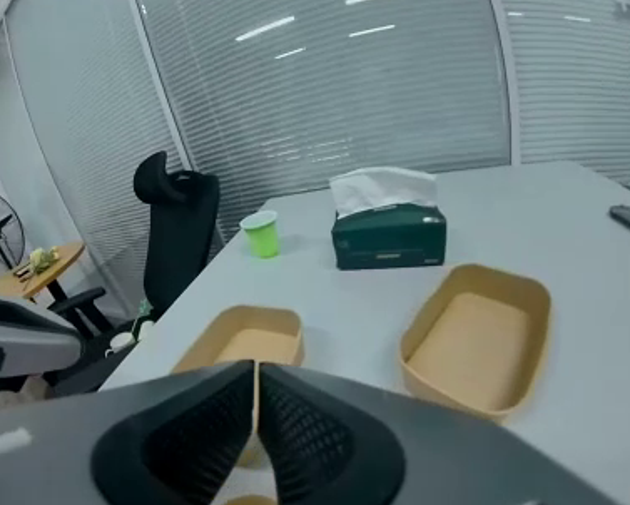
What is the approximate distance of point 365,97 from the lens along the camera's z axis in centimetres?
66.8

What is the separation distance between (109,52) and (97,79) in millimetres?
142

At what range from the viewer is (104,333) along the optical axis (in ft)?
2.467

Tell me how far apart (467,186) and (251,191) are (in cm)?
67.7

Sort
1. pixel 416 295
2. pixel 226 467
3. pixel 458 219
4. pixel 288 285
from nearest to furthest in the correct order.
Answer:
pixel 226 467 → pixel 416 295 → pixel 288 285 → pixel 458 219

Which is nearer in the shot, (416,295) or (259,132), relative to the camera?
(416,295)

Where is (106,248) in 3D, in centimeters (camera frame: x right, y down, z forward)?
(-128.8, -1.7, 122.4)

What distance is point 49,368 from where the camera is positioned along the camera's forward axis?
0.107m

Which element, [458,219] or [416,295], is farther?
[458,219]

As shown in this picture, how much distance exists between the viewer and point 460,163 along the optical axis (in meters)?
0.710

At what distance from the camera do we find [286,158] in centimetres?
79.9

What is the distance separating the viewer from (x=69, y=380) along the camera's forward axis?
357 millimetres

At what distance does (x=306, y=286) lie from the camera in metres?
0.383

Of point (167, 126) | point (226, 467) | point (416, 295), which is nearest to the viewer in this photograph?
point (226, 467)

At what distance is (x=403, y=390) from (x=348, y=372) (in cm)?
5.6

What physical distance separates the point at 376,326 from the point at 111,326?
3.616ft

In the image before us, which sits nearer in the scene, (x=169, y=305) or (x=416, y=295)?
(x=416, y=295)

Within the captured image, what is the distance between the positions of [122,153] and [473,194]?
1.298m

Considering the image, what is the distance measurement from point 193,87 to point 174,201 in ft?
1.417

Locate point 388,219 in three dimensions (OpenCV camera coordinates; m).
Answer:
(0.102, -0.044, 0.350)

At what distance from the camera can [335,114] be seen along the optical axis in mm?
706

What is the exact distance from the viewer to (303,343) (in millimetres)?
266

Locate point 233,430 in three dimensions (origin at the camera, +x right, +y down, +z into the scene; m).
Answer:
(-0.029, 0.070, 0.083)
